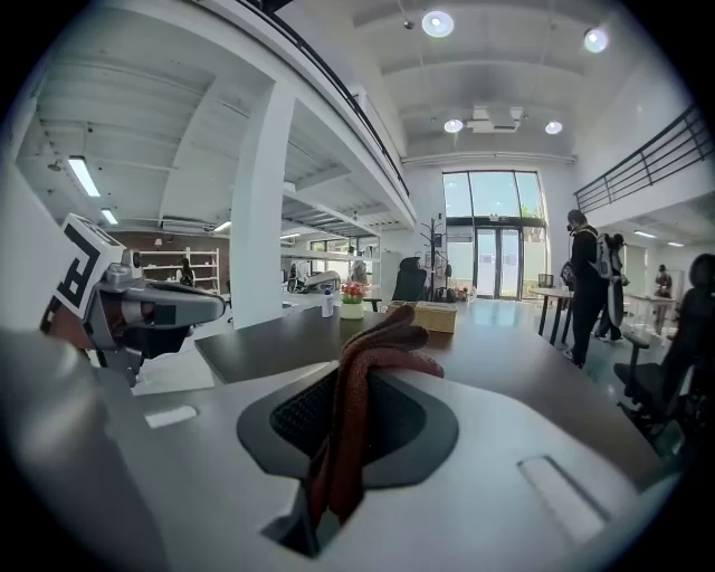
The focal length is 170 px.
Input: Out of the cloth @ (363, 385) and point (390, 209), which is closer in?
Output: That's the cloth @ (363, 385).
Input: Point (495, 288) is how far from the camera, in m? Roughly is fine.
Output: About 4.60m.
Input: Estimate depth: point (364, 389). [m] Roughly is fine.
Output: The depth is 0.09m.
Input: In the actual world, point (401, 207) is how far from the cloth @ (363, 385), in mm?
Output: approx 4377mm
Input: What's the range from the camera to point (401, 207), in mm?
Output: It's 3886mm away.
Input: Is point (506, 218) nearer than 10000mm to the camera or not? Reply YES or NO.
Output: YES.
